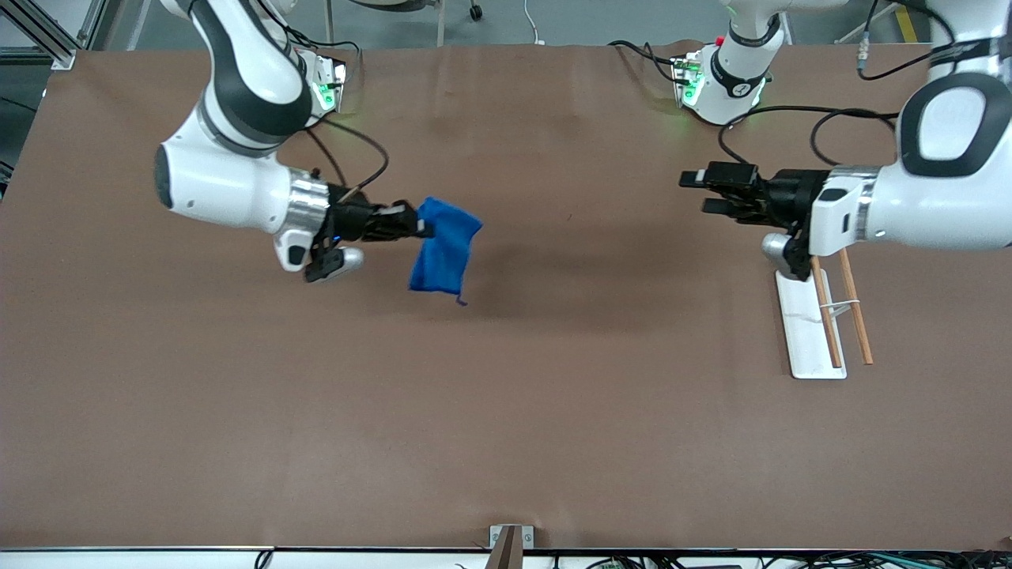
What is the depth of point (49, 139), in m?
1.30
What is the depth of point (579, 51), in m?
1.37
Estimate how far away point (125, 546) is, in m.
0.98
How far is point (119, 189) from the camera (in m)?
1.26
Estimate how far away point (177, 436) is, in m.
1.04
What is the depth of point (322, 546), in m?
0.97
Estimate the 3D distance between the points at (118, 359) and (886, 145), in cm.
184.1
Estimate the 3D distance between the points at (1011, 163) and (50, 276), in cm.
166.8
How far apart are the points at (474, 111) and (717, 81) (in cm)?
58.1
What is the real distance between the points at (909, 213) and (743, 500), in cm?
65.7
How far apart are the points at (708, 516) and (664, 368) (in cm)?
28.6
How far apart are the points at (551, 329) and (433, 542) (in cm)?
47.4
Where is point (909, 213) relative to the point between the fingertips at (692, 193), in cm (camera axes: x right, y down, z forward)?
15.5, 5.7, -20.2
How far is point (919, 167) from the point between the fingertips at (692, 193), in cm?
26.4
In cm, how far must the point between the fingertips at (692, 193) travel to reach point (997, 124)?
32.1
